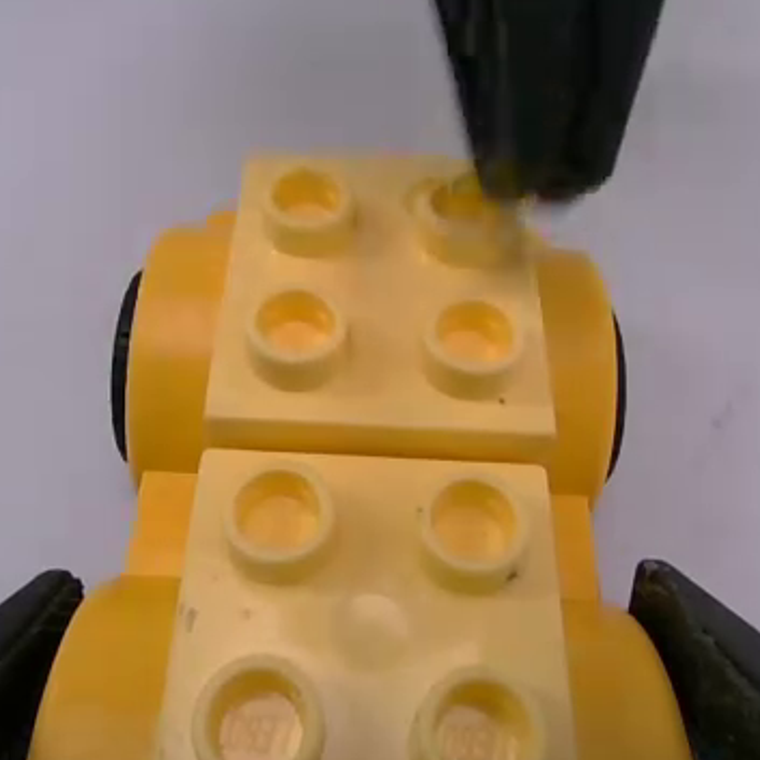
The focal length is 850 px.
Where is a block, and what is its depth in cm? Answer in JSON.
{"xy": [367, 662], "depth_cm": 6.5}
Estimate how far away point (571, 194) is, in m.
0.075
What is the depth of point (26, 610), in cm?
8.1
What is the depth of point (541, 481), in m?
0.075
